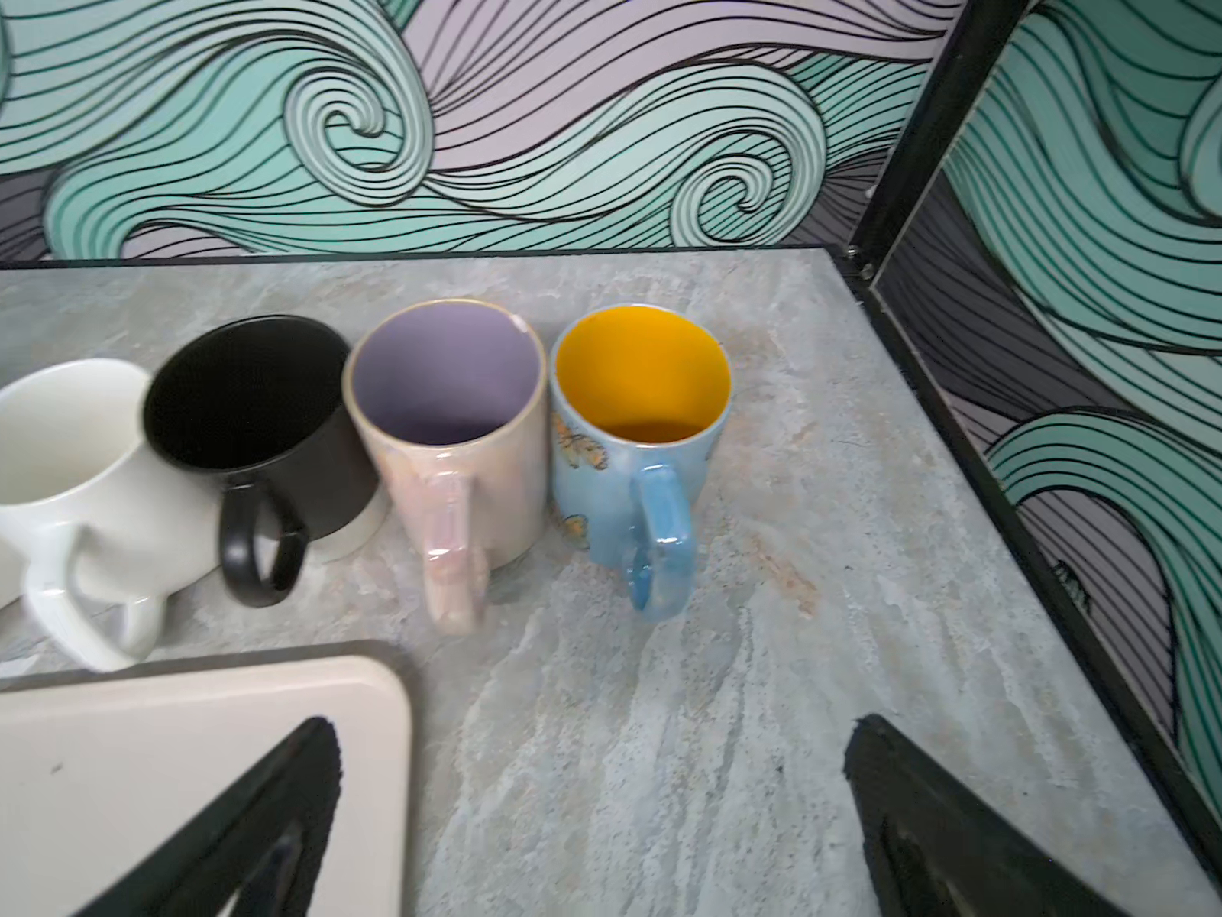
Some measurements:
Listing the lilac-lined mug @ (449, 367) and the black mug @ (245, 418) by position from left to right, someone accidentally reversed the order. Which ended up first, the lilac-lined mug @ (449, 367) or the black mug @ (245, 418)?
The lilac-lined mug.

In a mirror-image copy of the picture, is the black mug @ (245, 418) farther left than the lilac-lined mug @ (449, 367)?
No.

